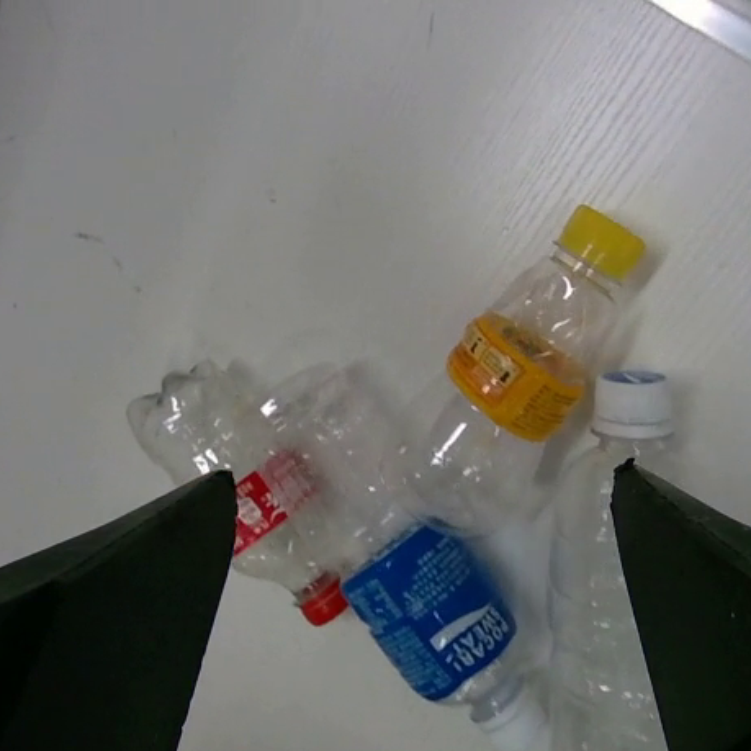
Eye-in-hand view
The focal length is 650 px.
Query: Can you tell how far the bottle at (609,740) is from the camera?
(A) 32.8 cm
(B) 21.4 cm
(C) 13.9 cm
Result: (A)
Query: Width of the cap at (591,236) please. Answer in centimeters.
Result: 1.8 cm
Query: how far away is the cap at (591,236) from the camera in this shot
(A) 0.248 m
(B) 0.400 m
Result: (A)
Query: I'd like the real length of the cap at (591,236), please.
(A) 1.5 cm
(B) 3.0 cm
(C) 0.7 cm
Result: (B)
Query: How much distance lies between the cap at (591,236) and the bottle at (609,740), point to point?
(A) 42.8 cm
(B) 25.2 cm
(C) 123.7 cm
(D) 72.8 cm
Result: (B)
